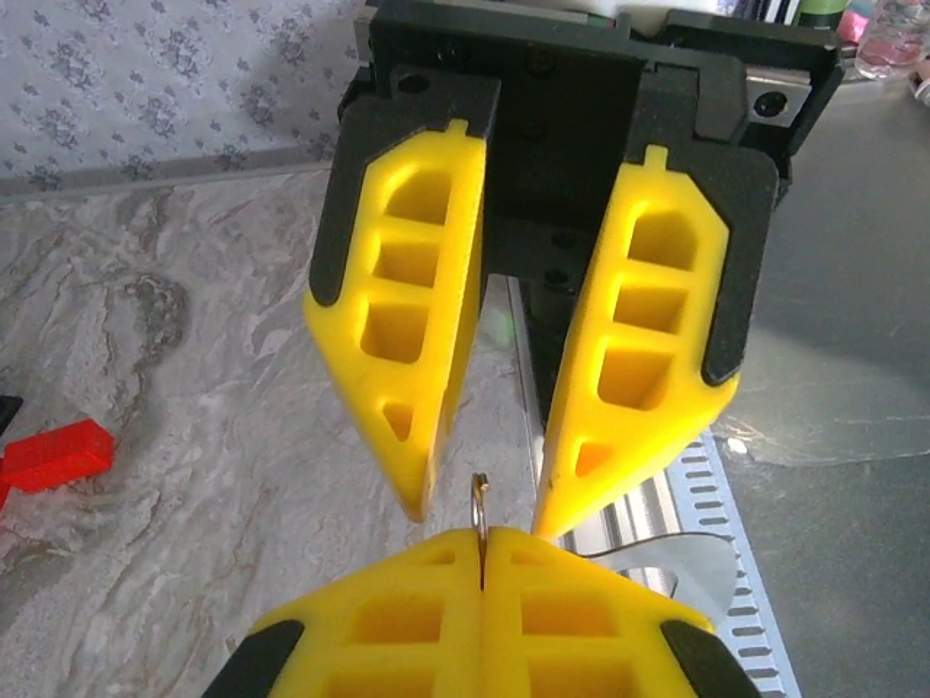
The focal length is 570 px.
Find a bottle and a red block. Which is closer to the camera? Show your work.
Bottle: at (892, 47), depth: about 61.8 cm
Red block: at (50, 458), depth: about 39.7 cm
Depths: 39.7 < 61.8
Closer: red block
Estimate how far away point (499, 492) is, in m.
0.391
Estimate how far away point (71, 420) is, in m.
0.448
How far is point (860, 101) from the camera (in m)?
0.612
